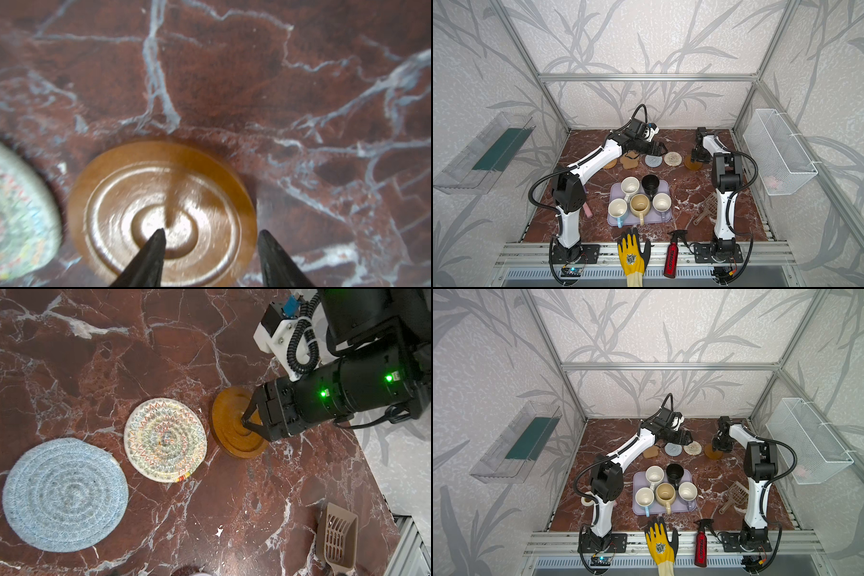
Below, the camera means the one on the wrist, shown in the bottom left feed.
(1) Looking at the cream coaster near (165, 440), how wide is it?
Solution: 10.4 cm
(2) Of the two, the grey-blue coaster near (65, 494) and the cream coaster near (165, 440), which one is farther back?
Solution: the cream coaster
